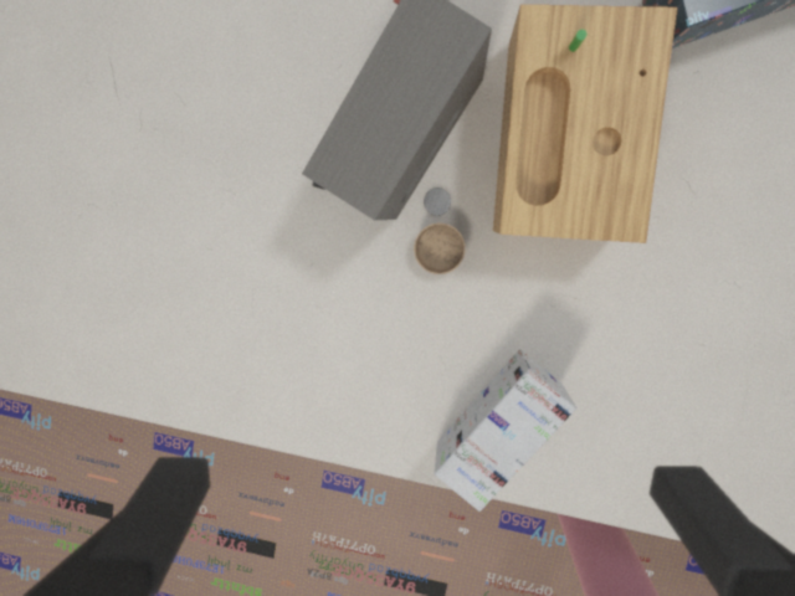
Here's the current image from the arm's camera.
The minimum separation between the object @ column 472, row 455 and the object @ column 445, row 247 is 7.8 cm.
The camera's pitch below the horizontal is 79°.
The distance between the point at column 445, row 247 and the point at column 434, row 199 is 3.6 cm.
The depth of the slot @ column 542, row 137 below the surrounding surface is 1.5 cm.
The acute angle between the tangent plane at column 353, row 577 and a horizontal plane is 0°.
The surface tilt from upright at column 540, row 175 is 90°.
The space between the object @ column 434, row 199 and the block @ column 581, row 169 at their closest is 3.2 cm.
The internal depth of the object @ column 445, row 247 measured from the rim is 1.3 cm.
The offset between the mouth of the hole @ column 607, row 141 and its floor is 0.7 cm.
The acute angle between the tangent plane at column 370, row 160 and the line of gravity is 90°.
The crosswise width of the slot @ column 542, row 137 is 2.6 cm.
